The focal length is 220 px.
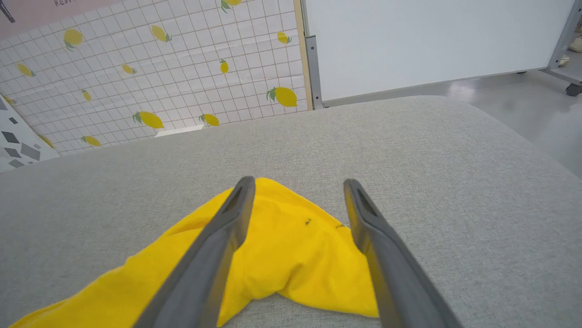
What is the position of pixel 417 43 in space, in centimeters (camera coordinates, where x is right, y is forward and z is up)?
(55.2, 96.5, 52.3)

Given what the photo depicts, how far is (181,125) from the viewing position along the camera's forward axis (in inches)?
38.58

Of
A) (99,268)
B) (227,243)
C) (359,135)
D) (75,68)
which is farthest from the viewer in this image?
(75,68)

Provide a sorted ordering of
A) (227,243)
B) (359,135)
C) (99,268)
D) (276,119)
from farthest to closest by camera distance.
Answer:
(276,119), (359,135), (99,268), (227,243)

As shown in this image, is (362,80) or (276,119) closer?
(276,119)

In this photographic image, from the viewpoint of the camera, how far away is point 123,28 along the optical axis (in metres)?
0.74

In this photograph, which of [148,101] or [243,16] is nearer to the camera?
[243,16]

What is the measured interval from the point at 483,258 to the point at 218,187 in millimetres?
280

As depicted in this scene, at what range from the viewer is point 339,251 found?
184 mm

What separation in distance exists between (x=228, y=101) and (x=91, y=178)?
0.63 m

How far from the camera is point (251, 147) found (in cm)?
35.3

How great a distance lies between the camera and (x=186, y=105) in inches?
36.39

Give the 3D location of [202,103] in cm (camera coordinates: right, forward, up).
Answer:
(-36.6, 92.0, 24.7)

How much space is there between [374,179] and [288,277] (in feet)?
0.49

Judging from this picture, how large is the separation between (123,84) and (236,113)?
44.7cm

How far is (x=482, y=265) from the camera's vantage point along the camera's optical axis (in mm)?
182

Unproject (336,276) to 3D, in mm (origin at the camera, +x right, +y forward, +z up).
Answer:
(35, 172, -87)

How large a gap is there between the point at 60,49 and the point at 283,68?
32.32 inches

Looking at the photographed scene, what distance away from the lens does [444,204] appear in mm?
228

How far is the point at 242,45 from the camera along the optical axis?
0.79 meters

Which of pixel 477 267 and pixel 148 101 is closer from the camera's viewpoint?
pixel 477 267

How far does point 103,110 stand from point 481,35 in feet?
5.46

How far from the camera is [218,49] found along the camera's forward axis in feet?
2.61
